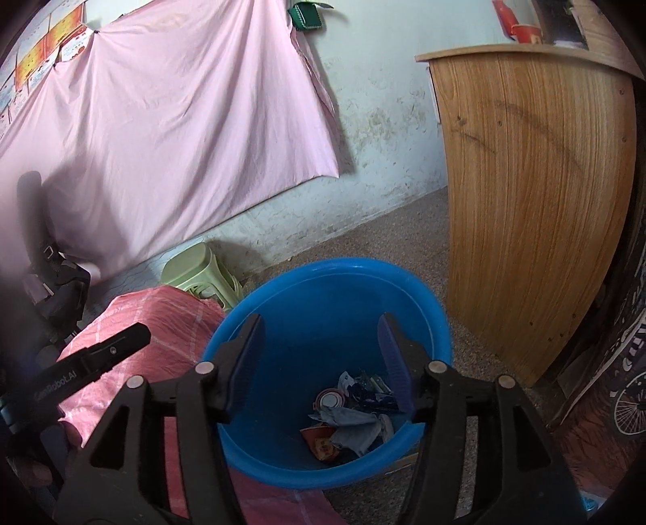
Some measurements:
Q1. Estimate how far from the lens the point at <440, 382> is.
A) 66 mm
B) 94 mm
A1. A

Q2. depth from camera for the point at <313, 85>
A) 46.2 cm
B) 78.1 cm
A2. B

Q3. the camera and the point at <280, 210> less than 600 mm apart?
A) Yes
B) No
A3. B

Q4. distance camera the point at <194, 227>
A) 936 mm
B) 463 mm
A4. A

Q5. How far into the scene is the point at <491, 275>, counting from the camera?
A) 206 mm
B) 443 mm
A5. B

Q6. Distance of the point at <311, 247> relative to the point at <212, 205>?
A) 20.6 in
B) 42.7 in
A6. A

